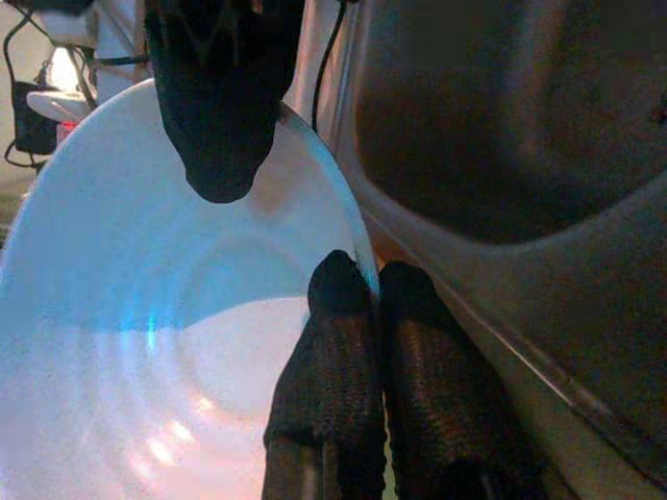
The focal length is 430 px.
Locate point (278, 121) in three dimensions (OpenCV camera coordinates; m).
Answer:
(-0.014, -0.033, 0.104)

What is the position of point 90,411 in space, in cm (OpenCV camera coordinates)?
(-9.5, 6.0, 16.3)

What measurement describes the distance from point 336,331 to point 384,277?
0.02 meters

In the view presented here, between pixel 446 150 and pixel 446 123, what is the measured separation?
0.112ft

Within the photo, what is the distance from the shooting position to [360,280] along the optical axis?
0.275 ft

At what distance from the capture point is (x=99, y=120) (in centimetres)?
13.5

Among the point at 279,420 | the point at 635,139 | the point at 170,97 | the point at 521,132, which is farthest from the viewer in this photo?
the point at 521,132

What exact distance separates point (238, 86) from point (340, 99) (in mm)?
334

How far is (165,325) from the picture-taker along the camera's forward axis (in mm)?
172

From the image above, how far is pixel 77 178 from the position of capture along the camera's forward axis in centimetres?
15.2

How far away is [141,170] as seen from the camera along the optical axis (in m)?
0.15

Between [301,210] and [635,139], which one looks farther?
[635,139]

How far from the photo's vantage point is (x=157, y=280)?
171 mm

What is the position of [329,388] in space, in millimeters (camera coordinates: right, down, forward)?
(-1, 19, 61)

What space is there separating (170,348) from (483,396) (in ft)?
0.46

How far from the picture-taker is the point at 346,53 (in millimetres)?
393

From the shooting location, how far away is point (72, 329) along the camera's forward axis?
0.554 ft

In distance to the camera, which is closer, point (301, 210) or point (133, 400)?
point (301, 210)

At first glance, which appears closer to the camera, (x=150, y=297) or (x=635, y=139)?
(x=150, y=297)

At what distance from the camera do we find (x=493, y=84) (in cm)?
39.1

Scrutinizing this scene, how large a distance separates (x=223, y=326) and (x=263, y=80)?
0.10m

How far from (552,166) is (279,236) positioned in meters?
0.28

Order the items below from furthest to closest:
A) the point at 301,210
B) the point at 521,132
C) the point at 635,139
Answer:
1. the point at 521,132
2. the point at 635,139
3. the point at 301,210
